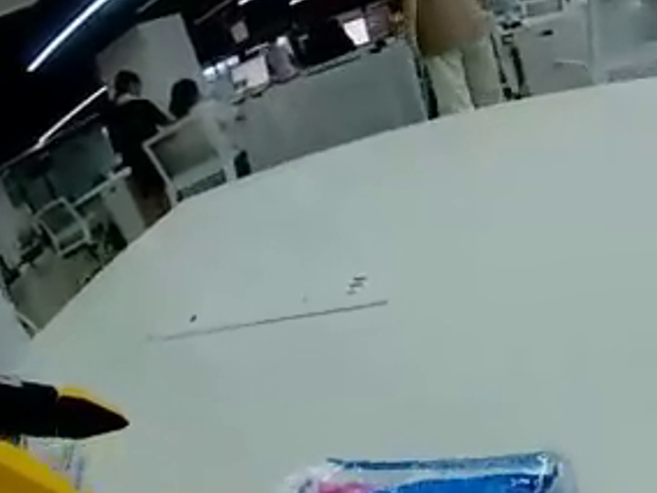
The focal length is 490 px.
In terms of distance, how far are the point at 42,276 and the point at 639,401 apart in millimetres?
5041

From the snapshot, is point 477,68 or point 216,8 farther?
point 216,8

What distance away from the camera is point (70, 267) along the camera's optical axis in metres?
4.38

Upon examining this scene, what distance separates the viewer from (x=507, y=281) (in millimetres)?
337

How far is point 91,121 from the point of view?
16.200 ft

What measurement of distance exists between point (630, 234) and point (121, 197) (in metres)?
4.56

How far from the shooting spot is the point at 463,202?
49.4 cm

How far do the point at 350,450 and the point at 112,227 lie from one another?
4790 mm

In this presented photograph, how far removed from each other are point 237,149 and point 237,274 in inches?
106.60

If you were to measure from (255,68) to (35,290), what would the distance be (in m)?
2.85

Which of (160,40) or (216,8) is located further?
(160,40)

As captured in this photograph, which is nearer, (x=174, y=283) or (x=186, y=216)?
(x=174, y=283)

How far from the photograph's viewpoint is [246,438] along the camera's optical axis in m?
0.30

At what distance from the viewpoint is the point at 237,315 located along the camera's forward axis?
0.47 m

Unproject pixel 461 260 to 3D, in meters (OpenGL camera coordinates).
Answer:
(0.109, -0.011, -0.391)

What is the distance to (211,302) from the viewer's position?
1.772 feet

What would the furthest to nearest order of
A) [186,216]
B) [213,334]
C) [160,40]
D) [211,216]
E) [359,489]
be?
[160,40], [186,216], [211,216], [213,334], [359,489]

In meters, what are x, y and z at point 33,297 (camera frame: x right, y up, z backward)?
(-2.839, -0.375, -4.002)

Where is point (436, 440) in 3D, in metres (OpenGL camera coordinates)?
(0.053, -0.101, -0.235)

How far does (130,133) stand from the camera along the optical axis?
3.41 m

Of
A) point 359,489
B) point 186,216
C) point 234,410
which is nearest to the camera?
point 359,489

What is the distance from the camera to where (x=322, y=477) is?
235 millimetres

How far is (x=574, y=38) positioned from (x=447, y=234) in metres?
2.63
